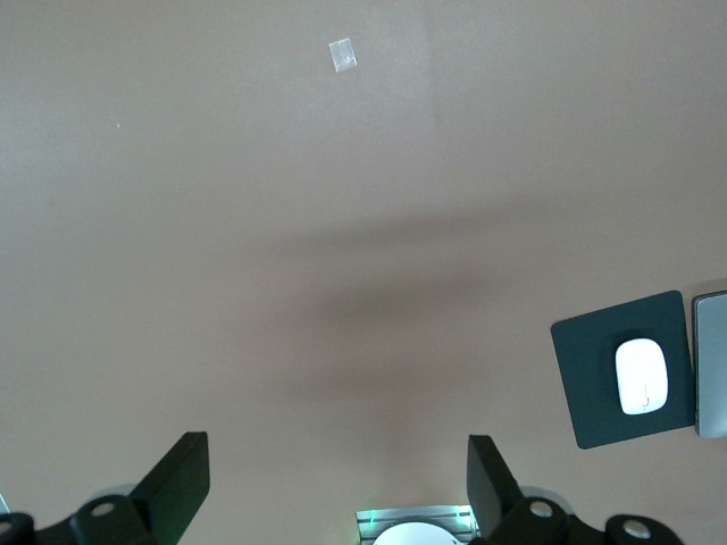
[request] Is the width of the mouse above 0.1 metres?
[A] No [B] Yes
[reply] [A] No
[request] From the camera, how far is the mouse?
[A] 0.135 metres [B] 1.161 metres [C] 0.276 metres [D] 0.566 metres
[reply] [D] 0.566 metres
[request] Depth to the phone, please.
[A] 0.334 metres [B] 0.538 metres
[reply] [B] 0.538 metres
[request] How much distance lies between the phone at pixel 708,307 and the mouse at pixel 642,377, point to point?
[A] 0.062 metres [B] 0.117 metres [C] 0.221 metres [D] 0.032 metres
[reply] [B] 0.117 metres
